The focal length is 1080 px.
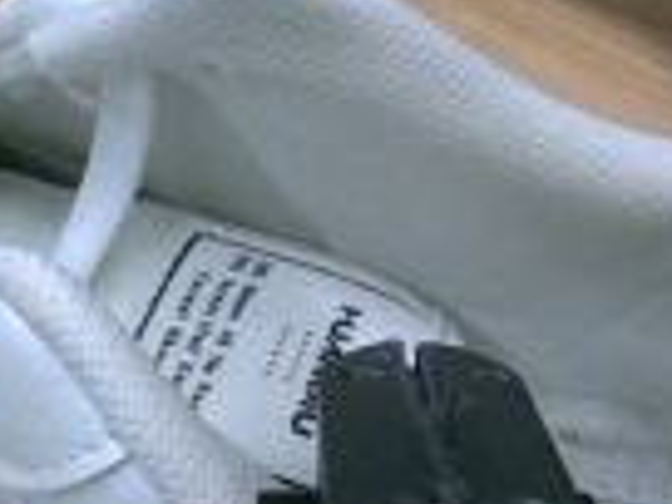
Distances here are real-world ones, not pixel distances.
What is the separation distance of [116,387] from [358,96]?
4.4 centimetres

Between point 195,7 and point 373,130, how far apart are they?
0.083 feet

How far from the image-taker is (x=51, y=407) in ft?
0.377

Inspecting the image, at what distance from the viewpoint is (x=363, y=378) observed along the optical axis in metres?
0.109

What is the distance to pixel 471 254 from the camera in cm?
14.1

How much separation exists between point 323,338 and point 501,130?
0.039 meters

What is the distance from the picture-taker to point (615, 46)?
10.08 inches

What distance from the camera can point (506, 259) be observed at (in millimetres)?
138

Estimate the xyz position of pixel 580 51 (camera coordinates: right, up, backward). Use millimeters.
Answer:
(57, 46, -257)

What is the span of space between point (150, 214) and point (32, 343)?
50 mm

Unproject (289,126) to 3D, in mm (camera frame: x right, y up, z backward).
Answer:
(-6, 15, -136)

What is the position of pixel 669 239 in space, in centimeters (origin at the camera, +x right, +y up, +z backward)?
(3.6, 0.1, -11.7)

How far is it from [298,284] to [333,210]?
0.038 ft

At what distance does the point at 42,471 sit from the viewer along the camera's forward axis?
0.381 feet

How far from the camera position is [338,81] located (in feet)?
0.408

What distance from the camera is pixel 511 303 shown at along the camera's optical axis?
0.146 metres

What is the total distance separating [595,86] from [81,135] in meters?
0.131

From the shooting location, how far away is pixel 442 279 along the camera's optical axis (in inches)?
5.90
